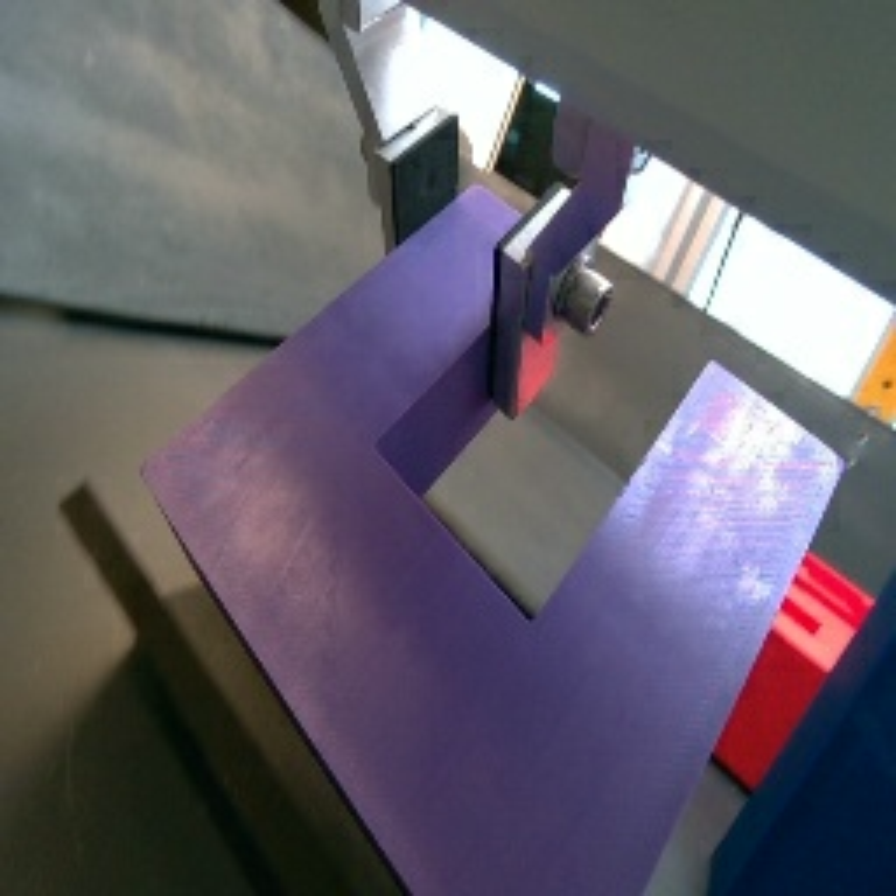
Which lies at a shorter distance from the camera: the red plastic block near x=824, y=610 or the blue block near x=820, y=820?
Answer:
The blue block
